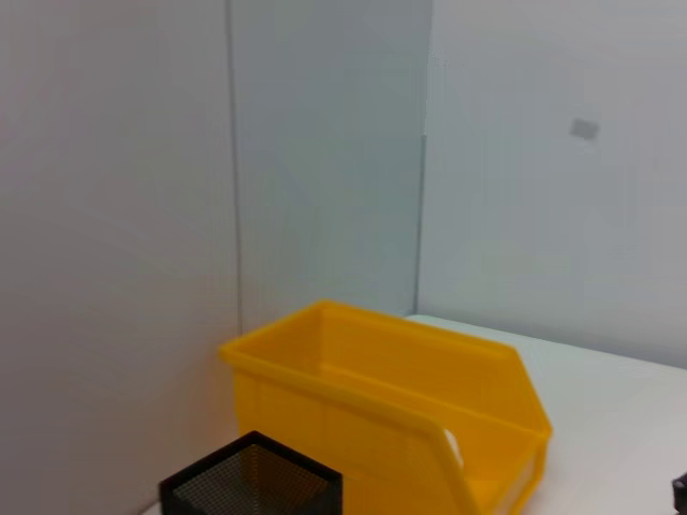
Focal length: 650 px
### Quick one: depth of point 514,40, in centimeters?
79.5 cm

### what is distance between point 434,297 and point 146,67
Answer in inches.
23.0 in

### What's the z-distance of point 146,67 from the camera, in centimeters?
43.9 cm

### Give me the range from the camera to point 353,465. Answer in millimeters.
453 mm

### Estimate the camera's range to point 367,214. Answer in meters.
0.756 m

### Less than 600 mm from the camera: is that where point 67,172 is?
Yes

